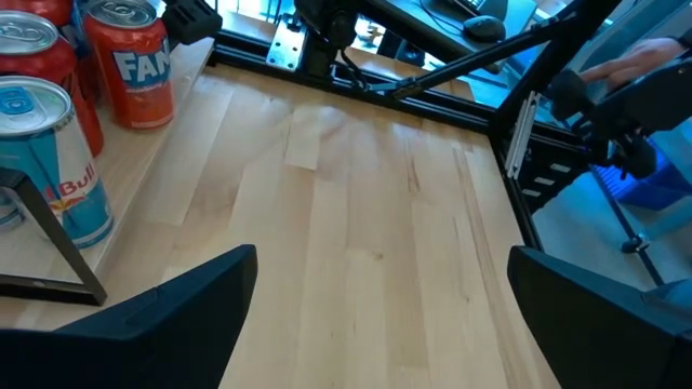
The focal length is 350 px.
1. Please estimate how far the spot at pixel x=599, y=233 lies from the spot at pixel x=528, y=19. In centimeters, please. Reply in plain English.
Roughly 154.2 centimetres.
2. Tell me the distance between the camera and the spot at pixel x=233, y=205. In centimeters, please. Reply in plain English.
The spot at pixel x=233, y=205 sits about 41.3 centimetres away.
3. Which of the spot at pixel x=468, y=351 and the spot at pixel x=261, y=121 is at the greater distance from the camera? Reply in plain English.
It's the spot at pixel x=261, y=121.
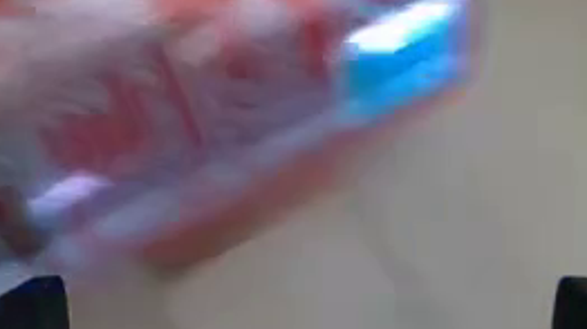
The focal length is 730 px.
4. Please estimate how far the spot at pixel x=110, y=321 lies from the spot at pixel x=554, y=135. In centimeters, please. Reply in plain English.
Roughly 10.9 centimetres.
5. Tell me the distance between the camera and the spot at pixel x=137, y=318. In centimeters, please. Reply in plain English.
The spot at pixel x=137, y=318 sits about 15.4 centimetres away.
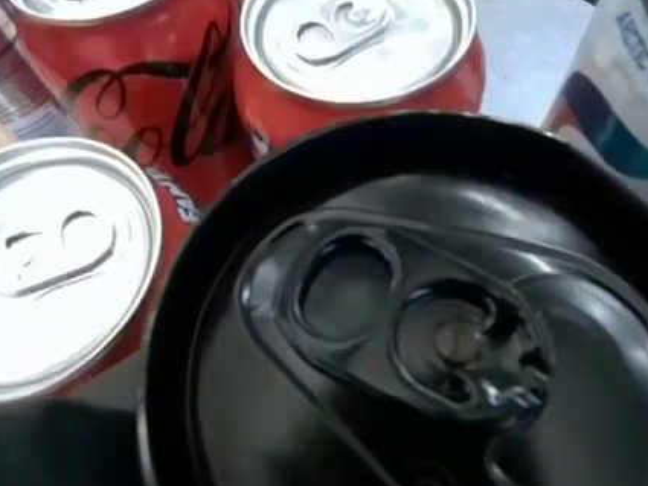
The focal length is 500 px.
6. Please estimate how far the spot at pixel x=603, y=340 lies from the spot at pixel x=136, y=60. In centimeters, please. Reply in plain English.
Roughly 12.4 centimetres.
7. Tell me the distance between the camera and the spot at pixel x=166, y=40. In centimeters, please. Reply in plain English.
The spot at pixel x=166, y=40 sits about 13.0 centimetres away.
